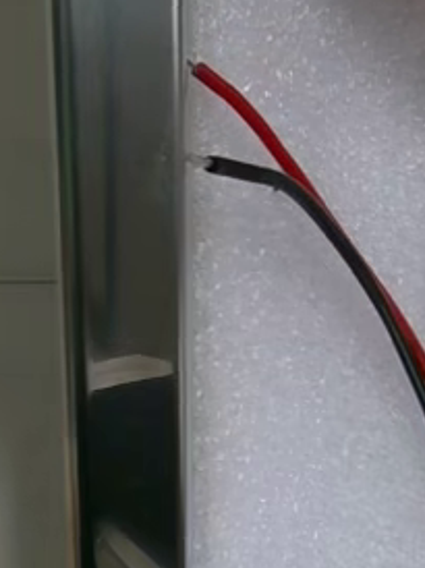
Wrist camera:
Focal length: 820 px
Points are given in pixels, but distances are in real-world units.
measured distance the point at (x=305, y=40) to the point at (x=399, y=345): 5 cm
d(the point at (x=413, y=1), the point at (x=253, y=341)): 6 cm
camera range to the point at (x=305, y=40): 13 cm
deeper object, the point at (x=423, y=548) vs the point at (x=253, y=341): The point at (x=423, y=548)
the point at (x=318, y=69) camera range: 13 cm
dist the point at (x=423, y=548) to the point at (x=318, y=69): 9 cm
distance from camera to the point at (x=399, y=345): 14 cm
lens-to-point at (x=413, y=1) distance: 13 cm
